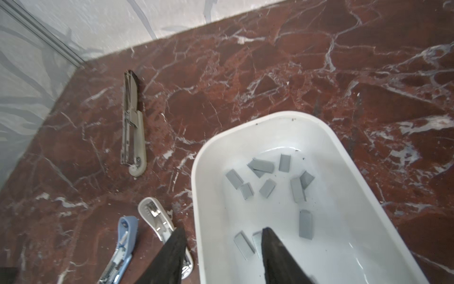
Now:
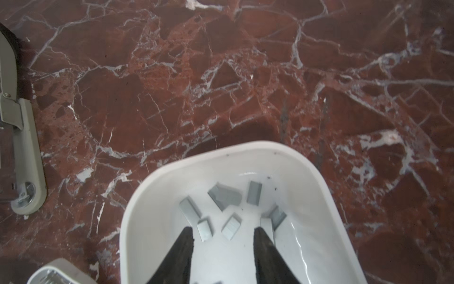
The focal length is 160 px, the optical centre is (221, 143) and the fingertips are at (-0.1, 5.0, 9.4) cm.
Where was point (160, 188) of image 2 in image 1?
[212, 156]
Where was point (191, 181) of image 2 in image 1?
[234, 156]
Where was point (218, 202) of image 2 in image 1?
[256, 171]
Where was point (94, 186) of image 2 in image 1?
[173, 161]
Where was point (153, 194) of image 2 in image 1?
[208, 161]
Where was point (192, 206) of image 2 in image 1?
[236, 175]
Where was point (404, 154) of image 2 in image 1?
out of view
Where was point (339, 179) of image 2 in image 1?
[374, 161]
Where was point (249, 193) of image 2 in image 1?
[281, 163]
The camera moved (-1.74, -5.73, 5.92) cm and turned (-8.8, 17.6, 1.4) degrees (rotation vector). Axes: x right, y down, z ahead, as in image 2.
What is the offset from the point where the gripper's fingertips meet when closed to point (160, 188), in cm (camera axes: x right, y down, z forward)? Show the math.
Match in image 1: (212, 156)
Lens distortion: small
Corrected for the turn = (212, 156) rotated by (8.8, -17.6, -1.4) degrees = (160, 132)
Shift in y = 132 − 188 = -56 px
Pixels from centre = 132 − 143 = -11 px
Depth = (focal length × move down − pixels from centre × move ahead) / shift = (160 × (-5.73) − (-11) × 5.92) / (-56) = (-916.8 − (-65.12)) / (-56) = -851.68 / (-56) = 15.2 cm
Right of the camera ≈ -5.8 cm
Down from the camera ≈ 4.1 cm
Offset = (right, down, depth) − fingertips = (-5.8, 4.1, 15.2) − (-0.1, 5.0, 9.4) = (-5.7, -0.9, 5.8) cm
Is that point where the fingertips would close? no
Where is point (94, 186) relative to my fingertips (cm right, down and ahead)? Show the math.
Match in image 1: (173, 161)
Lens distortion: small
Corrected for the turn = (173, 161) rotated by (8.8, -17.6, -1.4) degrees = (113, 139)
Shift in y = 139 − 186 = -47 px
Pixels from centre = 139 − 143 = -4 px
Depth = (focal length × move down − pixels from centre × move ahead) / shift = (160 × (-5.73) − (-4) × 5.92) / (-47) = (-916.8 − (-23.68)) / (-47) = -893.12 / (-47) = 19.0 cm
Right of the camera ≈ -15.0 cm
Down from the camera ≈ 4.8 cm
Offset = (right, down, depth) − fingertips = (-15.0, 4.8, 19.0) − (-0.1, 5.0, 9.4) = (-14.9, -0.2, 9.6) cm
Is that point where the fingertips would close? no
